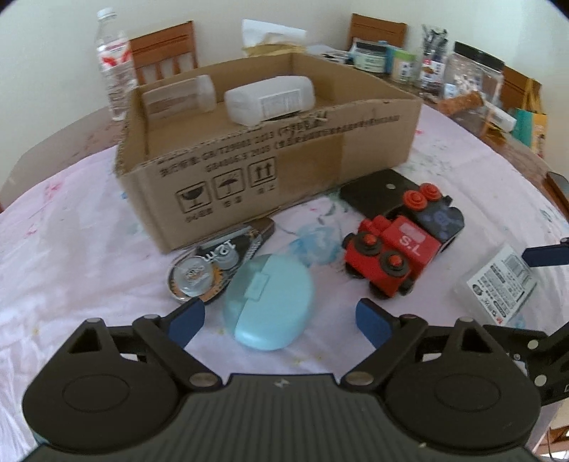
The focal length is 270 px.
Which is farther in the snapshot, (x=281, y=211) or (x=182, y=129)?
(x=182, y=129)

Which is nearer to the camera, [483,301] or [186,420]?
[186,420]

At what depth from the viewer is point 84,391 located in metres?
0.045

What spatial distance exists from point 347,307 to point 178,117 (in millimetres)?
302

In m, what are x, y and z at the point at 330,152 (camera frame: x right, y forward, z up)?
(0.036, 0.188, 0.064)

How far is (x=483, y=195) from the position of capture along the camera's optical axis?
0.225 meters

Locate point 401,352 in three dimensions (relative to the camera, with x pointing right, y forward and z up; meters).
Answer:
(0.037, 0.070, -0.035)

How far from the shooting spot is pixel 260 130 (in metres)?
0.148

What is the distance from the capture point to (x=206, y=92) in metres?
0.288

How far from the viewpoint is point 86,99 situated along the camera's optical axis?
32.37 inches

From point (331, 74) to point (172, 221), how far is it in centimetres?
27.7

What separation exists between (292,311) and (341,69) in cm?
29.0

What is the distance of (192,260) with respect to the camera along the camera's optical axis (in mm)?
171

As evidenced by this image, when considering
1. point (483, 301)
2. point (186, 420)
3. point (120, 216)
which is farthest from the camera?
point (120, 216)

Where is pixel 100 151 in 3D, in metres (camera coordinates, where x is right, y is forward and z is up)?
(-0.269, 0.311, 0.130)

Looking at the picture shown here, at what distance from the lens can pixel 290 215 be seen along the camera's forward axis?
0.207 meters

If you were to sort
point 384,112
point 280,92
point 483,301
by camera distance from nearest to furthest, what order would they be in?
point 483,301, point 384,112, point 280,92

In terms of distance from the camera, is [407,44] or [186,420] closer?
[186,420]

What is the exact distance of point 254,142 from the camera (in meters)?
0.152

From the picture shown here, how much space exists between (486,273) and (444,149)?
0.197m

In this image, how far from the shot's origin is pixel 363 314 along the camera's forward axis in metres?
0.127

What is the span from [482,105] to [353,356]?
42.7cm

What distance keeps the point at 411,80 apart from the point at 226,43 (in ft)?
3.206
